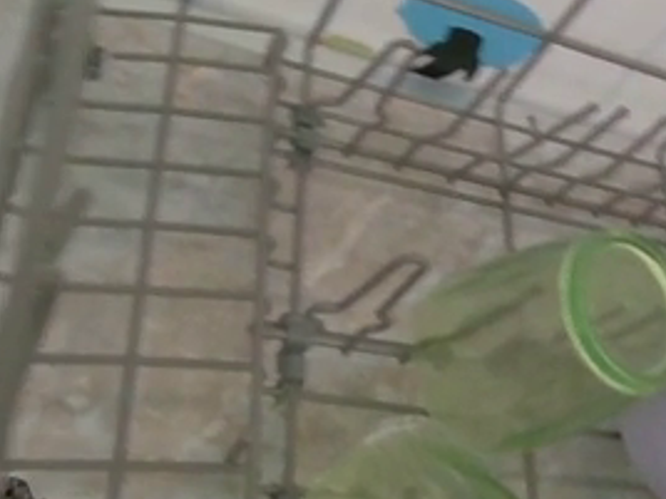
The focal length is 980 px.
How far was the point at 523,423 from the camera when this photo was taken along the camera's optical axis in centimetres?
37.6

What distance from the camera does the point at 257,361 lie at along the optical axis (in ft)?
1.265

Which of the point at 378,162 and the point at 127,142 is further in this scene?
the point at 378,162

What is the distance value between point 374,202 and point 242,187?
6.9cm

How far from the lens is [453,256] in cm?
51.0

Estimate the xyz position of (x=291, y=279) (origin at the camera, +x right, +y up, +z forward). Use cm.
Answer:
(-1.7, -1.3, 45.8)

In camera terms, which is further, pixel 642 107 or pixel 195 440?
pixel 642 107

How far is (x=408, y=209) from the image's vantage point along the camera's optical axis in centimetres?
51.5

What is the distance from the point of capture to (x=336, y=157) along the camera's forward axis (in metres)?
0.516

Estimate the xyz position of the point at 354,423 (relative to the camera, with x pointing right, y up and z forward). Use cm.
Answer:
(1.1, -7.6, 43.9)

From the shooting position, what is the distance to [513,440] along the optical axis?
390 mm

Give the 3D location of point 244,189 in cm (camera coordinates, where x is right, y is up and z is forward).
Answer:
(-4.1, 2.9, 48.3)

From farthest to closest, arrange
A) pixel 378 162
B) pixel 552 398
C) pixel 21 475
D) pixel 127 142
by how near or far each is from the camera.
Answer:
pixel 378 162
pixel 127 142
pixel 21 475
pixel 552 398

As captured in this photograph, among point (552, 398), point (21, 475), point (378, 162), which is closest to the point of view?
point (552, 398)

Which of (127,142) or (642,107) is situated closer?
(127,142)

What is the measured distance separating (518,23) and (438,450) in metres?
0.299

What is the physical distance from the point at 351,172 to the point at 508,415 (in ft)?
0.594

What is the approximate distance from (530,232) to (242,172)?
0.166 metres

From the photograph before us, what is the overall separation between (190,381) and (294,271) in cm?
6.9

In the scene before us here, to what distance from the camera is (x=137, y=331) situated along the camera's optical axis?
0.421m

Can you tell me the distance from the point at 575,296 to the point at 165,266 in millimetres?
191

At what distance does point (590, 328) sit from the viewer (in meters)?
0.339

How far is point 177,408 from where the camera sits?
1.369 ft
